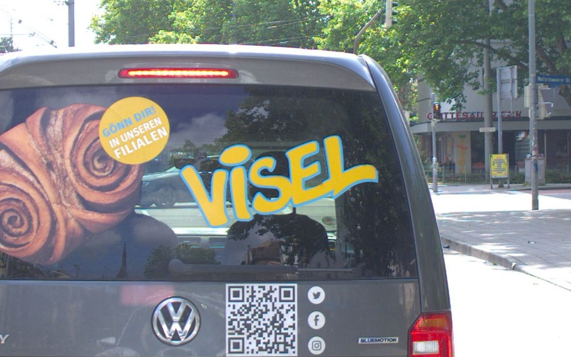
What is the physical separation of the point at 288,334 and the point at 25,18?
5289cm

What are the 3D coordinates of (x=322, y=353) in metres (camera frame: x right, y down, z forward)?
(0.10, 0.47, 4.19)

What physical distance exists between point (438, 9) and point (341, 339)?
65.6 m

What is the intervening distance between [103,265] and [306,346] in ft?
1.96

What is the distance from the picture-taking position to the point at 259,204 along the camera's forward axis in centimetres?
417

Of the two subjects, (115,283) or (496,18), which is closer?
(115,283)

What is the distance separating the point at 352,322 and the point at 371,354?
0.10 meters

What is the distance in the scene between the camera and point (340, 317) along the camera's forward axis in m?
4.23

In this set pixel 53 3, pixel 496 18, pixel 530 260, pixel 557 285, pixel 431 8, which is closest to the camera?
pixel 557 285

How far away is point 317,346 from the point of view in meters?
4.22

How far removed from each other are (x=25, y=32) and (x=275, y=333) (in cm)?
5299

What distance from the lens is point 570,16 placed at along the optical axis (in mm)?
64605

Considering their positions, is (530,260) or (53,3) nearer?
(530,260)

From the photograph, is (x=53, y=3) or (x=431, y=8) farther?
(x=431, y=8)

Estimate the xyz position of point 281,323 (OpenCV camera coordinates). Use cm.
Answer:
(-1, 39, 422)

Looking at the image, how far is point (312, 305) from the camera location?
4.24m

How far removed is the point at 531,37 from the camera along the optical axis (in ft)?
231

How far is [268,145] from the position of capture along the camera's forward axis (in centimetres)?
429

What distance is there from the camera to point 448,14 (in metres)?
69.9

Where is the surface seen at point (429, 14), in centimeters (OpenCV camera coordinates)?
(664, -753, 7120)

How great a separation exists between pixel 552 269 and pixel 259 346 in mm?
15140

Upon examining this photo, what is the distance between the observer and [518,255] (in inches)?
825

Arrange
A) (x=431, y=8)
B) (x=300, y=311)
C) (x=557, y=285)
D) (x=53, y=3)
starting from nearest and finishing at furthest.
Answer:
(x=300, y=311) → (x=557, y=285) → (x=53, y=3) → (x=431, y=8)
